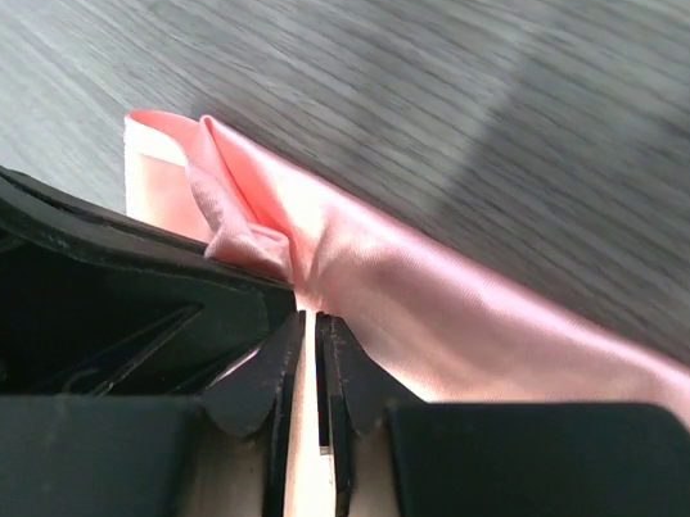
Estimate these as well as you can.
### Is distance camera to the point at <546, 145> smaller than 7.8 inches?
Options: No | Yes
Yes

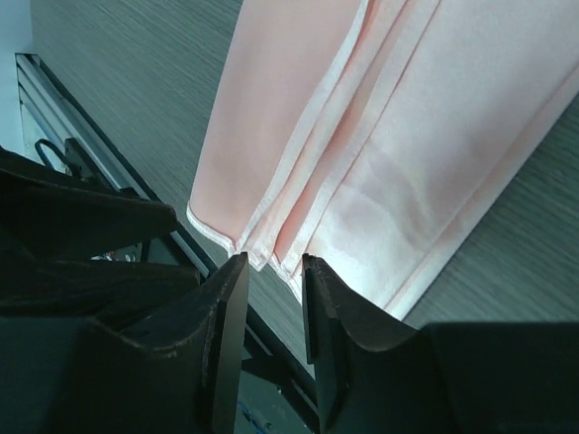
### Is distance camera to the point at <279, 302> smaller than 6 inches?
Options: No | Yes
No

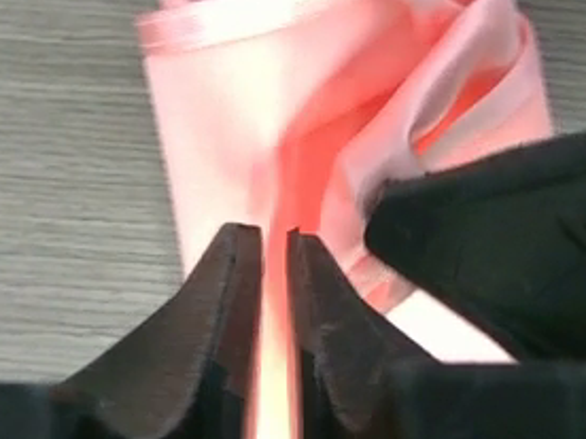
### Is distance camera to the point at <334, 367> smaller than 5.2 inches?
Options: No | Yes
Yes

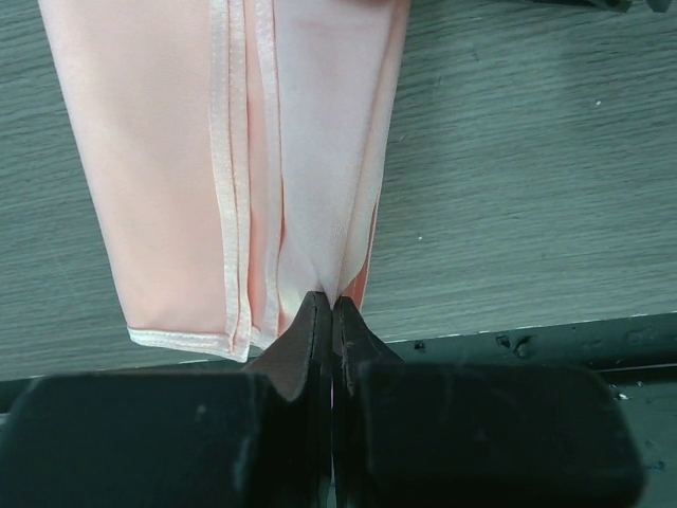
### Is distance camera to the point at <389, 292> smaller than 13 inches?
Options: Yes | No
Yes

